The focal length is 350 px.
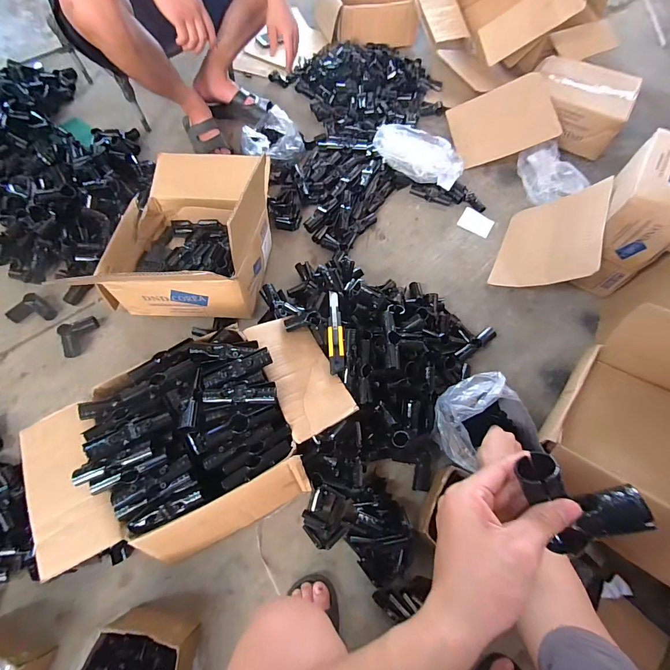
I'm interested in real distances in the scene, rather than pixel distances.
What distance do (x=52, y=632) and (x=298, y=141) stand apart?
4.381 ft

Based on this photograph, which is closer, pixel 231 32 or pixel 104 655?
pixel 104 655

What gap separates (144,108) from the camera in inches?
44.42

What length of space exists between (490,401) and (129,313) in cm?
87.2

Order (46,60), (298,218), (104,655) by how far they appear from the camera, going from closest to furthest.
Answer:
1. (104,655)
2. (298,218)
3. (46,60)

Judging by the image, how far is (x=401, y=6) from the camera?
136.6 centimetres

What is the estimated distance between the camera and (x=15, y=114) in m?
1.127

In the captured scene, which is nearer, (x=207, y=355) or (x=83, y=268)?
(x=207, y=355)

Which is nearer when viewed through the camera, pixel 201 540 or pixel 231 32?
pixel 201 540

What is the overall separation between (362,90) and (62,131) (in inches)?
41.03

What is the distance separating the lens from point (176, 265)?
86.5cm

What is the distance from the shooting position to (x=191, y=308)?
0.824 meters

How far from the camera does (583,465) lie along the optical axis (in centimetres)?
63.1

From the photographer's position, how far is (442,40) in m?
1.346

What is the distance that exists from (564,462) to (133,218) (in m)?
1.102

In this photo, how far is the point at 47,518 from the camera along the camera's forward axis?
1.872 feet

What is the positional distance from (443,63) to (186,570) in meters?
1.813

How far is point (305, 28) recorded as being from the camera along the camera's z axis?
152.3cm

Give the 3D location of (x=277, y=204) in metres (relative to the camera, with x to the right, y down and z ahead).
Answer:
(-0.174, -0.394, 1.045)

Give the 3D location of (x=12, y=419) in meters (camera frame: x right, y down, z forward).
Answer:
(-0.720, 0.187, 0.771)

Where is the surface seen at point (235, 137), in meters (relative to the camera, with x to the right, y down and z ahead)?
(-0.350, -0.698, 1.222)

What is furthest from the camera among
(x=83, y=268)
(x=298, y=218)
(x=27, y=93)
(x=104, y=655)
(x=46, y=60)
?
(x=46, y=60)

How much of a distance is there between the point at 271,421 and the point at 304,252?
21.41 inches
